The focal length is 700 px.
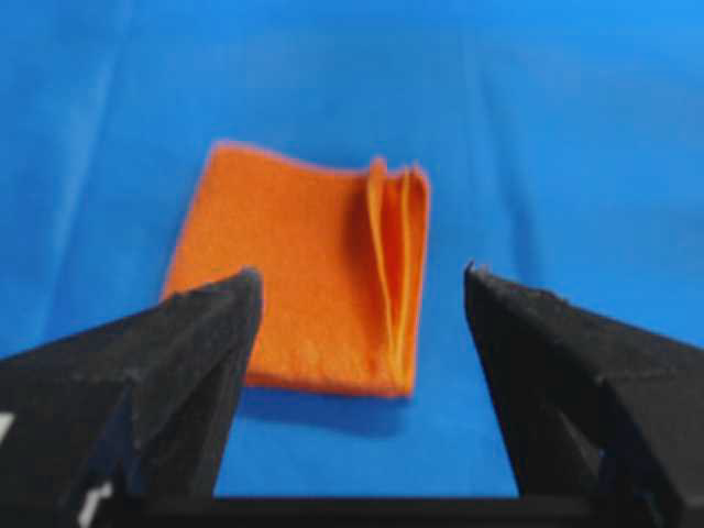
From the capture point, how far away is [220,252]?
0.408 metres

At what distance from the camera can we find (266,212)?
42.6 centimetres

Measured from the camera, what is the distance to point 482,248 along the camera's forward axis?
41.6cm

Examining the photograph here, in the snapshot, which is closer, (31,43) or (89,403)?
(89,403)

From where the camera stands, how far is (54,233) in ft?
1.416

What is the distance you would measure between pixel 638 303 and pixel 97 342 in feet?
1.156

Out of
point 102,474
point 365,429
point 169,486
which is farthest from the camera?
point 365,429

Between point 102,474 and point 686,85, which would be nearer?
point 102,474

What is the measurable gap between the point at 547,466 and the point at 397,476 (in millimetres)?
226

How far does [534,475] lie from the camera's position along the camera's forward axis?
0.407 feet

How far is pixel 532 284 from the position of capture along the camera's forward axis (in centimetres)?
40.1

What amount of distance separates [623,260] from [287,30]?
0.984ft

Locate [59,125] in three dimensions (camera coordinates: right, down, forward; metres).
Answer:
(-0.194, -0.093, 0.485)

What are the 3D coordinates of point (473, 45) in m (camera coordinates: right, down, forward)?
(0.100, -0.160, 0.522)

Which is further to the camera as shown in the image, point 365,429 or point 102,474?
point 365,429

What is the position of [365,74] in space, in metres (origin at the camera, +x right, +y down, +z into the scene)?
(0.019, -0.134, 0.507)

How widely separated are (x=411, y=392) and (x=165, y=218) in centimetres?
18.8

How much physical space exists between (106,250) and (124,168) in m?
0.066

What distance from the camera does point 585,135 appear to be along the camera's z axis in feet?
1.531

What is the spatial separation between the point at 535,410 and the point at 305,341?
0.244 m

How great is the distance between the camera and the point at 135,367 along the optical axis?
3.75 inches

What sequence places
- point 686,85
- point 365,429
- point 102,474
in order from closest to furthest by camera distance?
point 102,474, point 365,429, point 686,85

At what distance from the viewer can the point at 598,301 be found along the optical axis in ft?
1.289
